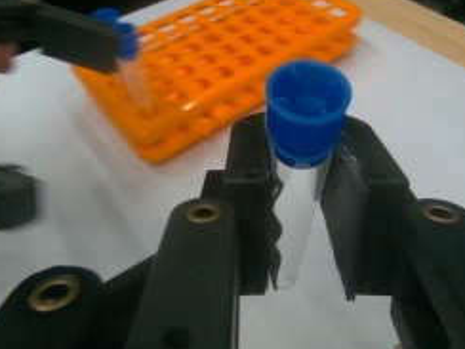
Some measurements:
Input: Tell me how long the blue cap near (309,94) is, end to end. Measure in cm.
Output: 2 cm
